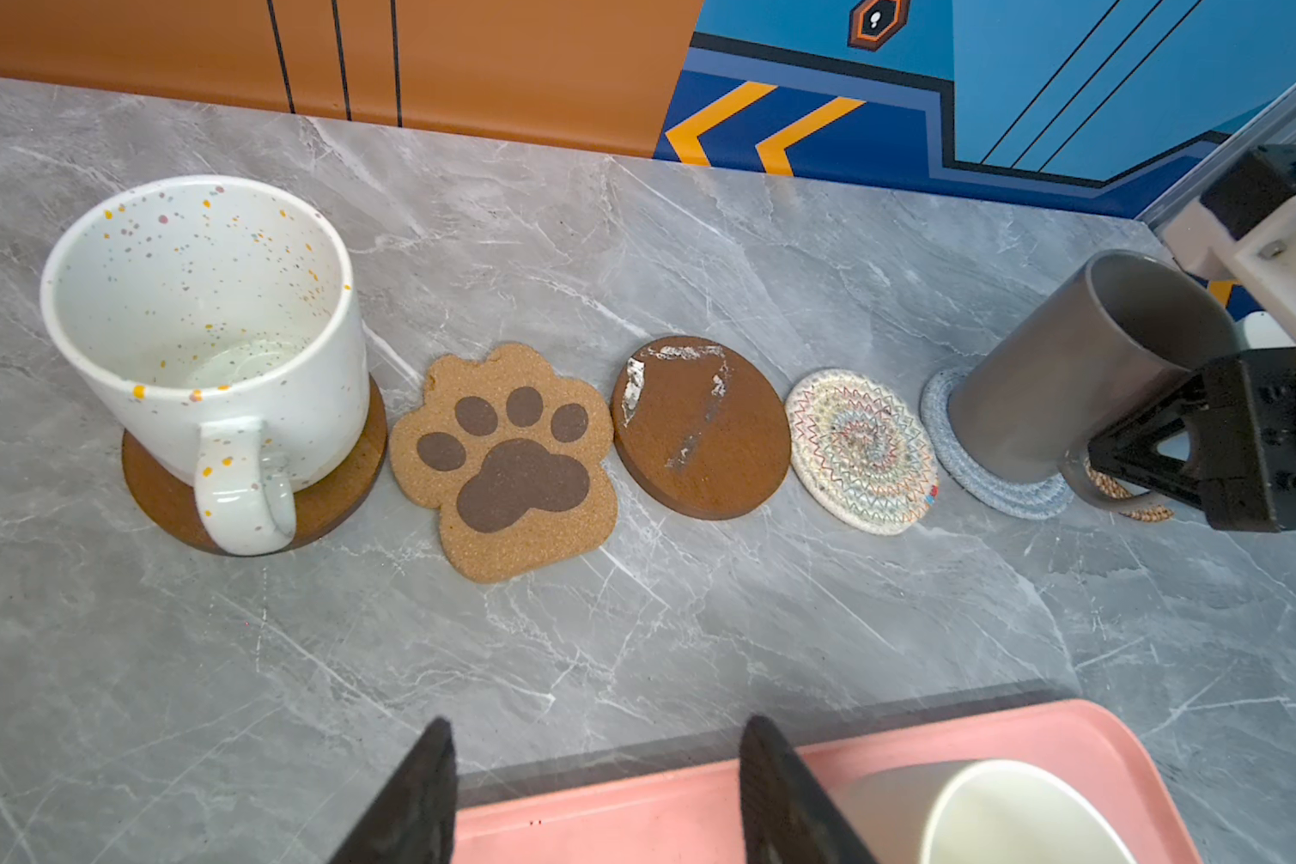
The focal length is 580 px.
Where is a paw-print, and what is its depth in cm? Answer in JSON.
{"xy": [498, 451], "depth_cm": 29.8}
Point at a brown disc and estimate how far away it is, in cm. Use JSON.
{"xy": [704, 444], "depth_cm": 32.5}
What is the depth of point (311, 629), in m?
0.246
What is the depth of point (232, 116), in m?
0.376
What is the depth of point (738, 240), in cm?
43.5
